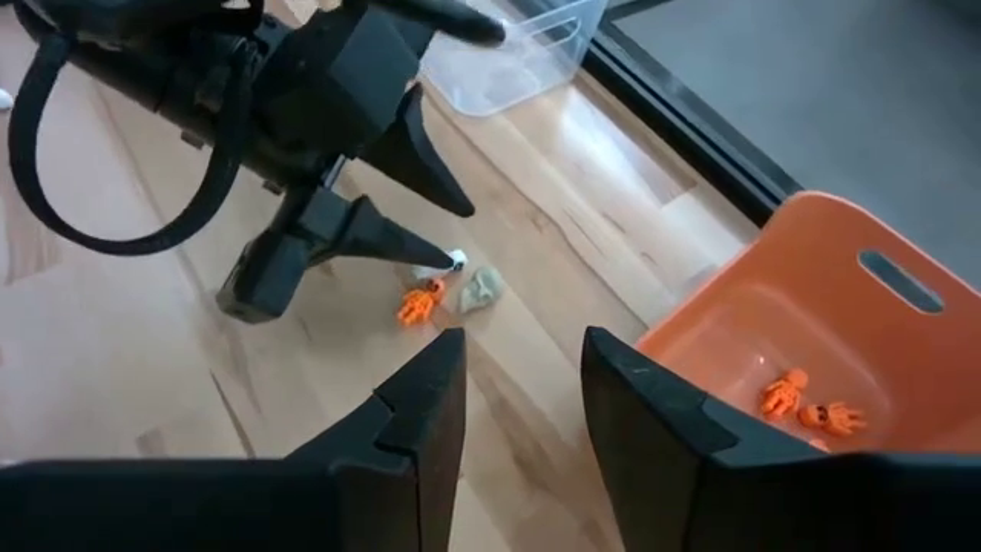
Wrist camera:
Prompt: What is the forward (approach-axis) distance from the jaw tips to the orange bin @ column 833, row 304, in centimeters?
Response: Roughly 18.4 cm

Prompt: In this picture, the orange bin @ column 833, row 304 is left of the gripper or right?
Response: Right

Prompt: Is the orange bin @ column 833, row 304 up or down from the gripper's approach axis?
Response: Down

